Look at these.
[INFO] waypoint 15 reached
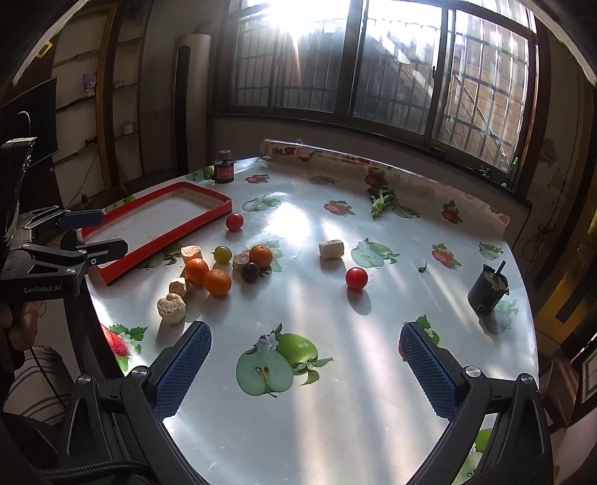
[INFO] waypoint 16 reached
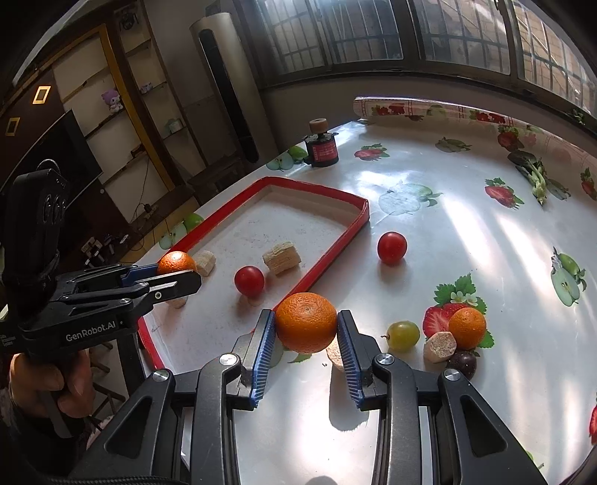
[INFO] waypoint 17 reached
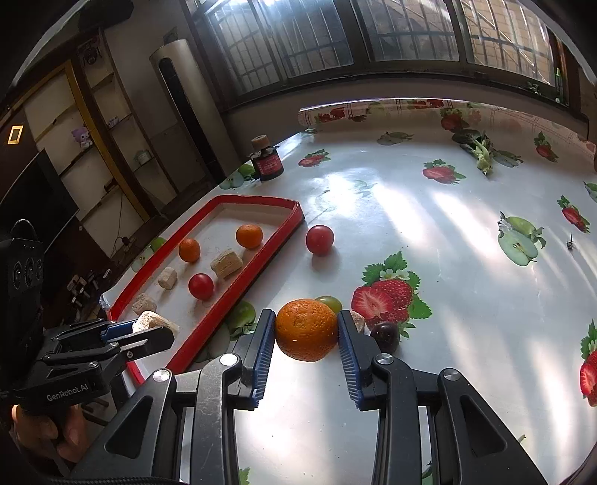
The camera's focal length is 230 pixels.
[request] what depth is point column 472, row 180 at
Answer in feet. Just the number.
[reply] 0.9
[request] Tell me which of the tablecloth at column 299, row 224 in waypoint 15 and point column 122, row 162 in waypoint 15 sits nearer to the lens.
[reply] tablecloth at column 299, row 224 in waypoint 15
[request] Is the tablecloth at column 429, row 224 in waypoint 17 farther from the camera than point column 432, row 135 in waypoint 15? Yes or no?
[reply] No.
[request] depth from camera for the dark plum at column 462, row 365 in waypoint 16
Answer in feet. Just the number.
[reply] 0.4
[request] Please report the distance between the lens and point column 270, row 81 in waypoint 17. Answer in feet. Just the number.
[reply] 5.0
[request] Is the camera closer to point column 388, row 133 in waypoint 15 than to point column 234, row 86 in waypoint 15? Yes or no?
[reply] Yes.
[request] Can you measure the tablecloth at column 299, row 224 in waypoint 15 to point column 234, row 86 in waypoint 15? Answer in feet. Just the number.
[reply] 7.6
